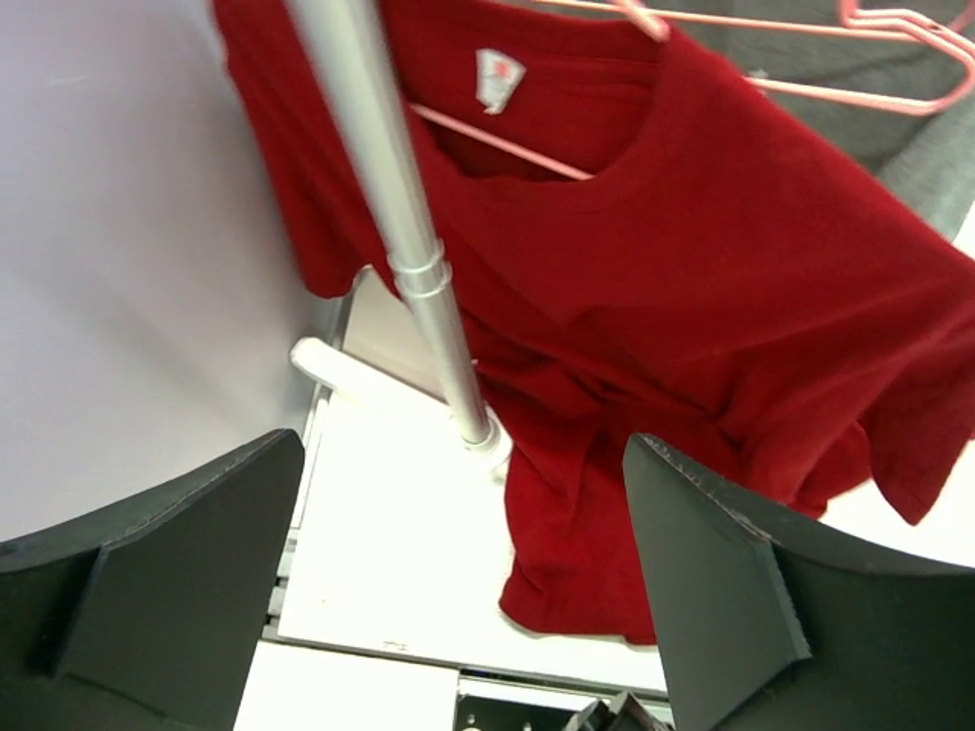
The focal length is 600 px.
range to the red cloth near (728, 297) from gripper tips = 21.2 cm.
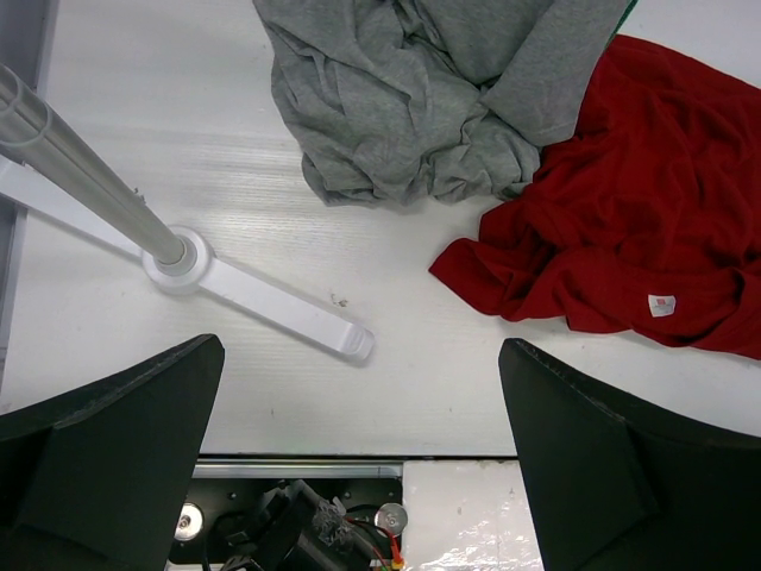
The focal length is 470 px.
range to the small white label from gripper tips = 41.1 cm.
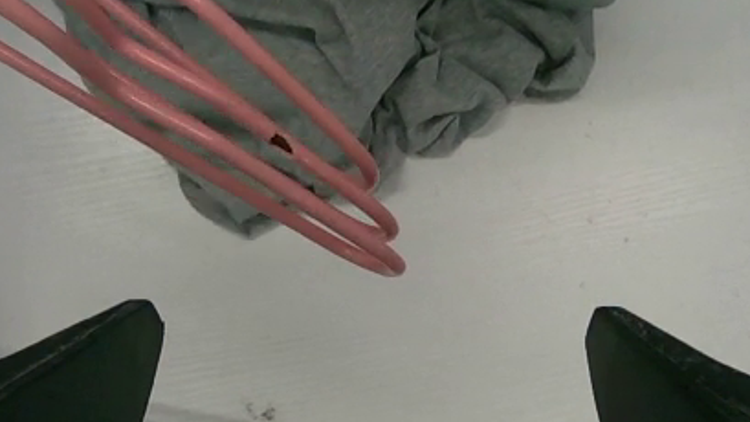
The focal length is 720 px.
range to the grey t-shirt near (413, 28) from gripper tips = 25.8 cm.
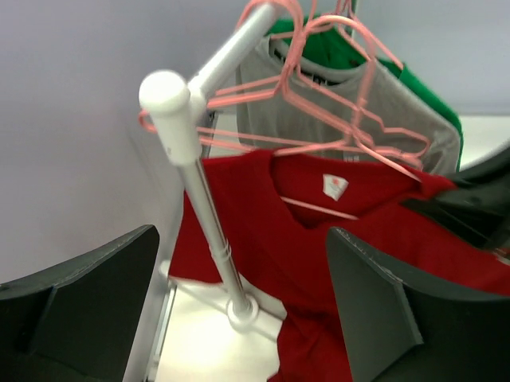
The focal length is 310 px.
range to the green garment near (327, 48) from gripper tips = 45.0 cm.
